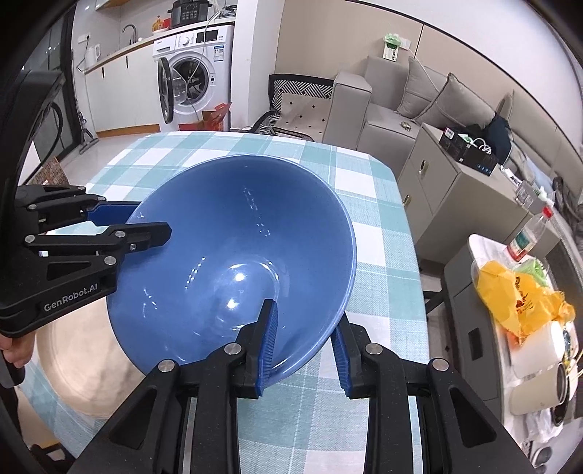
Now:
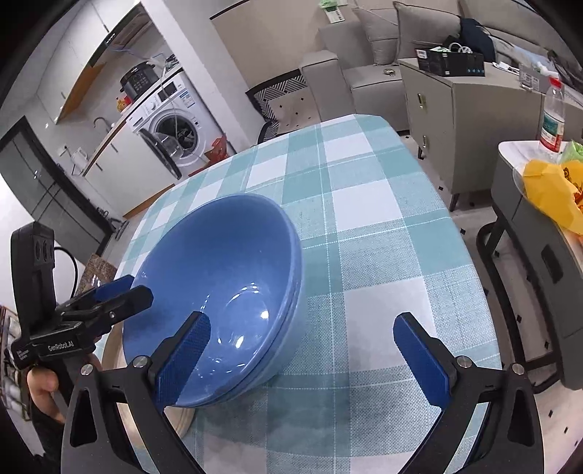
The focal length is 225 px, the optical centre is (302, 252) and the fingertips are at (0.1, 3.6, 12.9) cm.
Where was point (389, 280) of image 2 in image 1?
[363, 312]
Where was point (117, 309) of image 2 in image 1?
[140, 243]
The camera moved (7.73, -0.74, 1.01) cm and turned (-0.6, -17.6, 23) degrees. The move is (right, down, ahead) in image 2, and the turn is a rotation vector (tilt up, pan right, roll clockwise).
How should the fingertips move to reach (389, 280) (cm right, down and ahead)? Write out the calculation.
Same point in image 1: (363, 312)
Lens distortion: small
Corrected for the turn = (363, 312) rotated by (0.6, 17.6, -23) degrees = (467, 271)
Parallax in x = 467 − 389 = 78 px
Pixels from centre = 467 − 302 = 165 px
Depth = (focal length × move right − pixels from centre × move ahead) ÷ parallax = (225 × 7.73 − 165 × 1.01) ÷ 78 = (1739.25 − 166.65) ÷ 78 = 1572.6 ÷ 78 = 20.2 cm
Right of the camera ≈ 8.3 cm
Down from the camera ≈ 2.7 cm
Offset = (right, down, depth) − fingertips = (8.3, 2.7, 20.2) − (0.1, 3.6, 12.9) = (8.2, -0.9, 7.3) cm
Between the fingers? no
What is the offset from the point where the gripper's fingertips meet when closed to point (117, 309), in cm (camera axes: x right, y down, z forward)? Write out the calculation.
Same point in image 1: (140, 243)
Lens distortion: too large to triangulate
Depth ≈ 11.6 cm
Right of the camera ≈ -13.3 cm
Down from the camera ≈ 4.1 cm
Offset = (right, down, depth) − fingertips = (-13.3, 4.1, 11.6) − (0.1, 3.6, 12.9) = (-13.4, 0.5, -1.3) cm
Between the fingers? no
